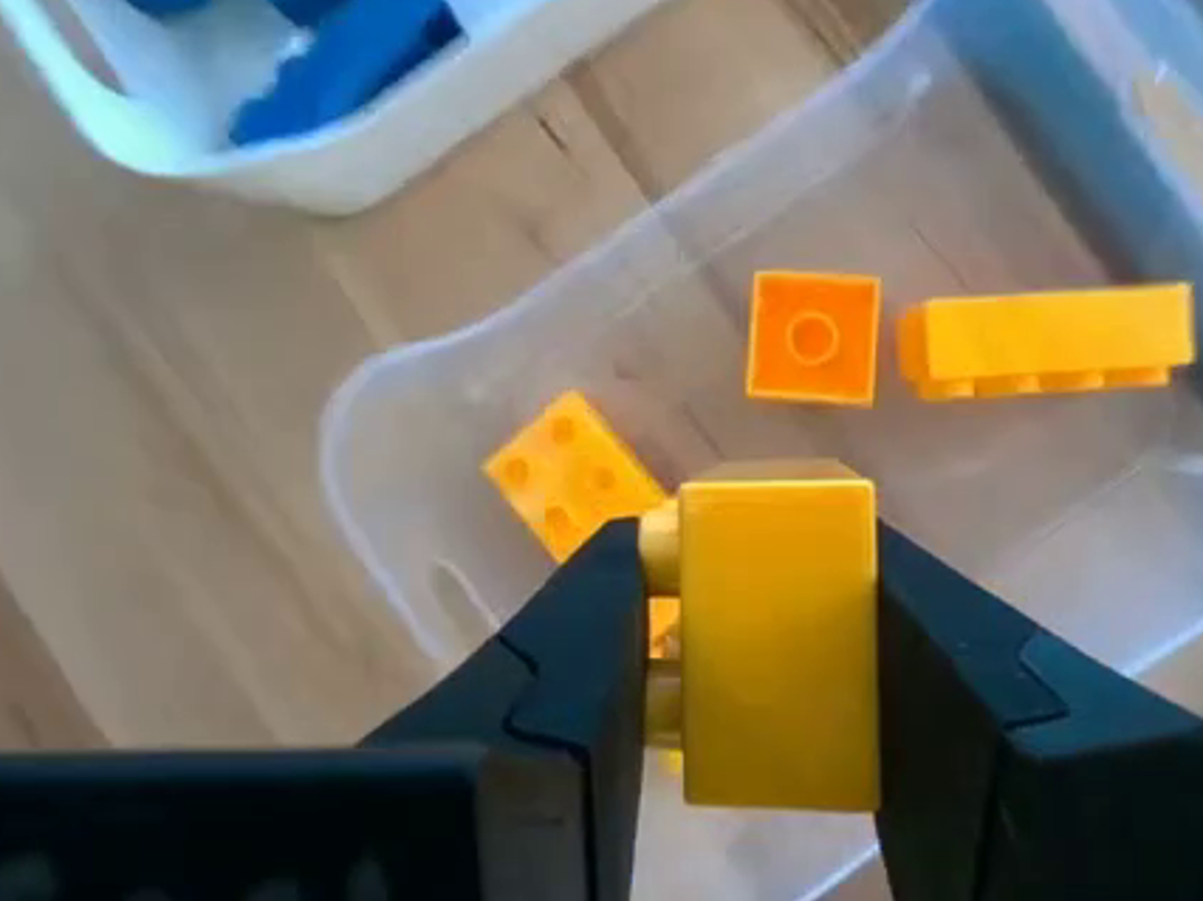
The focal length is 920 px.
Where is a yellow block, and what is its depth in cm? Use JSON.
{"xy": [777, 523], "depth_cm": 8.8}
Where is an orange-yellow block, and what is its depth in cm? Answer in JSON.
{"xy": [814, 317], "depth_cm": 23.4}
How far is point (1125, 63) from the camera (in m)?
0.211
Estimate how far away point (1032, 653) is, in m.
0.072
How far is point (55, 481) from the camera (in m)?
0.275
